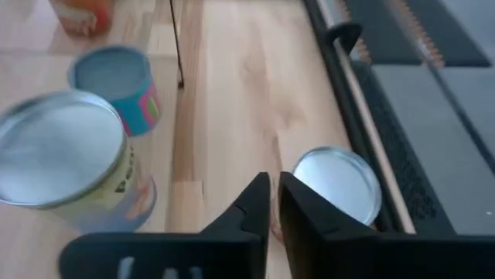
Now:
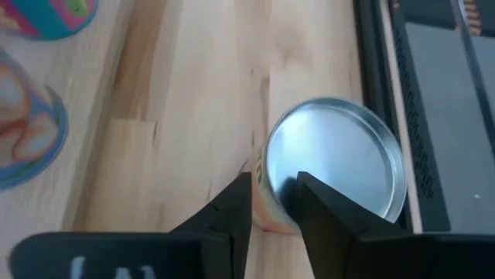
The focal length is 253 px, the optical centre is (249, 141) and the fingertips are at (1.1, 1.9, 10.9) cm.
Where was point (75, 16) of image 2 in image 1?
[151, 117]
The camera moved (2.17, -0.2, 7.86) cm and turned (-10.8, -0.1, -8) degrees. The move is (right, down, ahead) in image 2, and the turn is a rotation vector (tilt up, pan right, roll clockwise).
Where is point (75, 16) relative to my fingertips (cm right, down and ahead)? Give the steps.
Match in image 1: (151, 117)
Lens distortion: small
Without the rotation = (151, 117) rotated by (10.8, 0.1, 8) degrees = (155, 53)
Parallax in x = 155 - 75 = 80 px
Pixels from centre = 155 - 249 = -94 px
Depth = (focal length × move right - pixels from centre × move ahead) / parallax = (253 × 2.17 - (-94) × 7.86) / 80 = (549.01 - (-738.84)) / 80 = 1287.85 / 80 = 16.1 cm
Right of the camera ≈ -11.3 cm
Down from the camera ≈ -8.0 cm
Offset = (right, down, depth) - fingertips = (-11.3, -8.0, 16.1) - (1.1, 1.9, 10.9) = (-12.4, -9.9, 5.2) cm
Between the fingers? no
